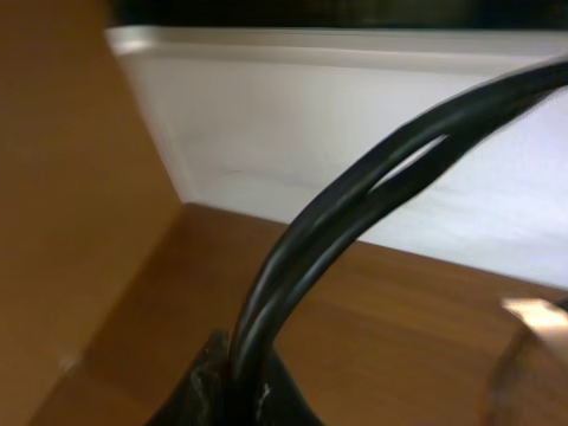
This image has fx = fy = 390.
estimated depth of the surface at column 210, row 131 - 720 mm.
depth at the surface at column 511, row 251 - 659 mm.
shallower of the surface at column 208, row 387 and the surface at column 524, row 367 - The surface at column 208, row 387.
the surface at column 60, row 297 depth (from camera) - 611 mm.
